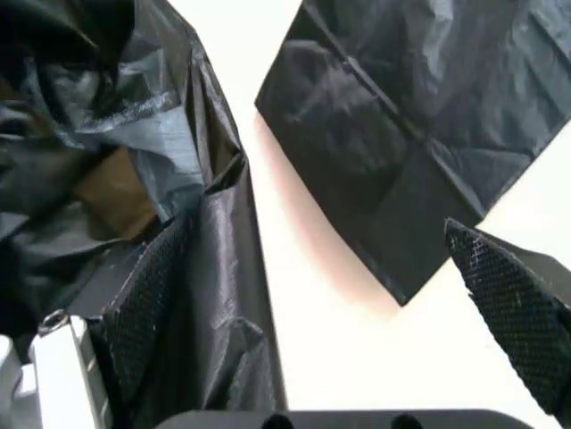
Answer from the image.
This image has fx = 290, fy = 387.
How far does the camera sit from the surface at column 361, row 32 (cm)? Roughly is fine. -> 33 cm.
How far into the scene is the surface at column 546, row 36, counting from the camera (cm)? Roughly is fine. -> 26 cm.
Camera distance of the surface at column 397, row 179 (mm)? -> 321 mm.
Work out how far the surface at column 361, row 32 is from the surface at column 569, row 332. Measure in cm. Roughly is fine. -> 32 cm.
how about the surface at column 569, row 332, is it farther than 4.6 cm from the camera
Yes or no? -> Yes.
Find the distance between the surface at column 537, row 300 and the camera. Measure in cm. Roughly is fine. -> 7 cm.
